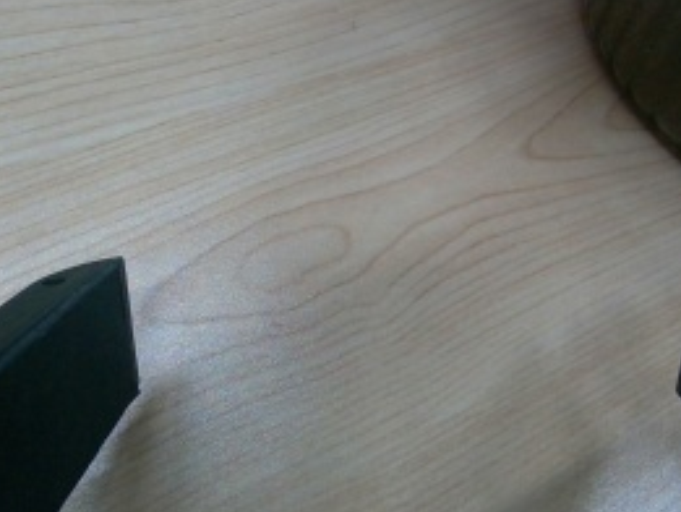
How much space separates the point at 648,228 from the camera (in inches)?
5.23

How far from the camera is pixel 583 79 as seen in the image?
16.0 centimetres

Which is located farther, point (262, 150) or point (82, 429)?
point (262, 150)

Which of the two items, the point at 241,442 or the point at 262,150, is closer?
the point at 241,442

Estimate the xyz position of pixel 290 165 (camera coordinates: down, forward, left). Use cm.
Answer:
(-2.1, 13.4, 1.2)

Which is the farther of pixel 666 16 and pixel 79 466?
pixel 666 16

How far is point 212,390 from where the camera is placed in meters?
0.10

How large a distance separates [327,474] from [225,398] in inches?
0.90

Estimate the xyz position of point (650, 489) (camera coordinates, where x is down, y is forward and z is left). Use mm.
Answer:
(43, 100, -57)

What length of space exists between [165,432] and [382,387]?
4.0cm

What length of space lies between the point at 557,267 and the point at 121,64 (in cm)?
11.8

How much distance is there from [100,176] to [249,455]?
0.07 metres

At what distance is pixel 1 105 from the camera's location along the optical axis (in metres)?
0.14

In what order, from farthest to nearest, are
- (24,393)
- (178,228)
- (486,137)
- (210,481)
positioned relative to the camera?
(486,137)
(178,228)
(210,481)
(24,393)

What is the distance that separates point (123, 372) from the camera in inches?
3.28

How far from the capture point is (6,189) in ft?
0.40

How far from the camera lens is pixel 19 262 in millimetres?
114

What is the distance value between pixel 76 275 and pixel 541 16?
6.17 inches

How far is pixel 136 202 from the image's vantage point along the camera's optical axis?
0.12m

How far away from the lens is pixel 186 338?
0.11 meters

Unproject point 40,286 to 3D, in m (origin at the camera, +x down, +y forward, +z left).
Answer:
(0.004, 0.078, 0.041)

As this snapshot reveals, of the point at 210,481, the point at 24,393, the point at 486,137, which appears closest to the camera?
the point at 24,393

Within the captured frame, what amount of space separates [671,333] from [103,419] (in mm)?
111
